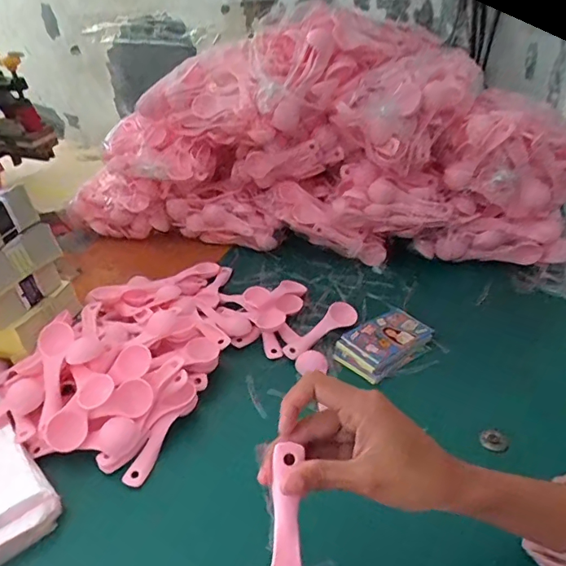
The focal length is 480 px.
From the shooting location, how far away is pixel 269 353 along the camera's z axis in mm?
560

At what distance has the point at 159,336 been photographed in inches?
20.51

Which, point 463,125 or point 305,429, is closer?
point 305,429

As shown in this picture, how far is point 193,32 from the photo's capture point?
4.595 feet

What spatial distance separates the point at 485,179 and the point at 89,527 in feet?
1.84

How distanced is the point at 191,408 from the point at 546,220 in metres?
0.47

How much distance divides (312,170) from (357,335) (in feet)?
0.85

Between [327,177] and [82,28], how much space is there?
1253mm

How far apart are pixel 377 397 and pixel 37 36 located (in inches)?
70.17

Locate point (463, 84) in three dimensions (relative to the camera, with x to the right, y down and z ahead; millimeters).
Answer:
(218, -239, 599)

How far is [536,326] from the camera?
2.285 feet

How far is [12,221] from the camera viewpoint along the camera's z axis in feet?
1.59

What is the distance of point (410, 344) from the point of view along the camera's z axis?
1.755 feet

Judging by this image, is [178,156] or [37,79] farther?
[37,79]

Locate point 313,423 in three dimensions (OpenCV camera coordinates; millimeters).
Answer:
(20, 89, 299)

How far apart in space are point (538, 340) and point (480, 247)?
7.59 inches

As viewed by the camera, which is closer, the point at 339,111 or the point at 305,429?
the point at 305,429

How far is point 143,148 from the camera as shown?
68.1cm

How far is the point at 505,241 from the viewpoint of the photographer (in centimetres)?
63.3

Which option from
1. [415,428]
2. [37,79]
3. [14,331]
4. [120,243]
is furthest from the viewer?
[37,79]

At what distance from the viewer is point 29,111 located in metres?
0.94

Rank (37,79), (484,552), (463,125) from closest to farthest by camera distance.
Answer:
(484,552) < (463,125) < (37,79)

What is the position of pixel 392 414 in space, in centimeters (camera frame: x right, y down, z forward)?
(6.7, 8.1, 29.1)
